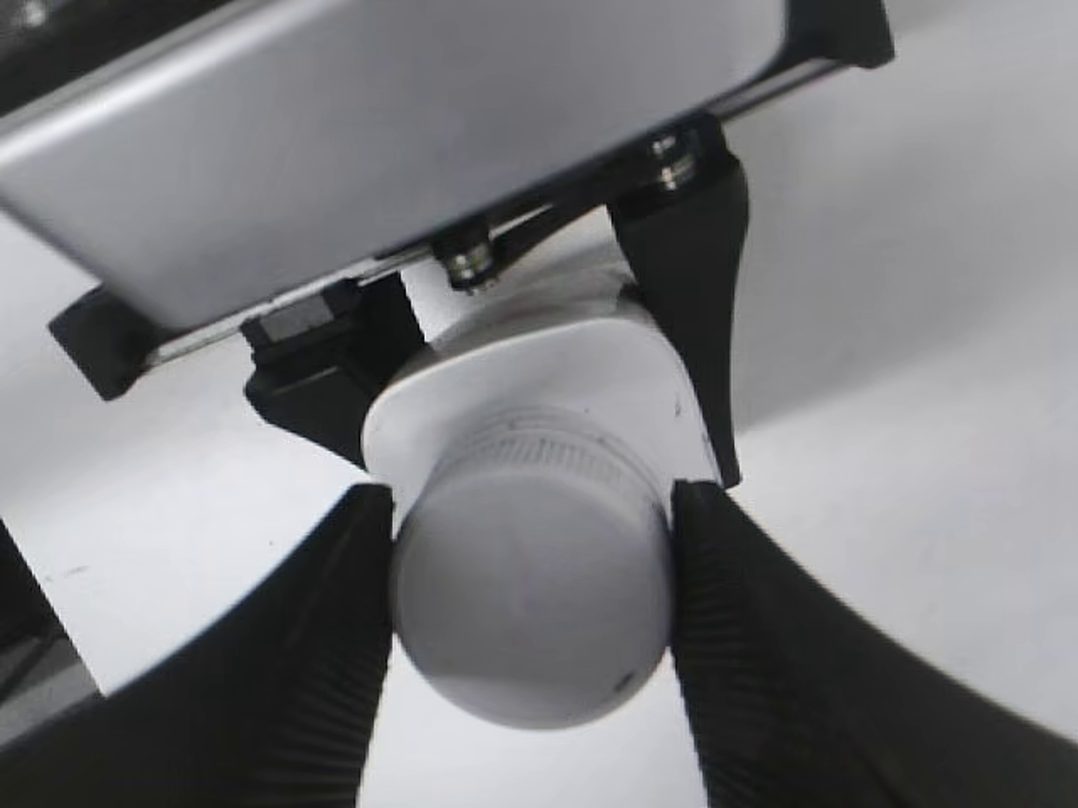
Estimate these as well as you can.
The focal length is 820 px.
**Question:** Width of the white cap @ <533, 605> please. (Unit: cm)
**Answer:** Around 3.5 centimeters

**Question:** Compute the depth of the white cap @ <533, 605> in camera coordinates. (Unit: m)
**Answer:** Around 0.105 meters

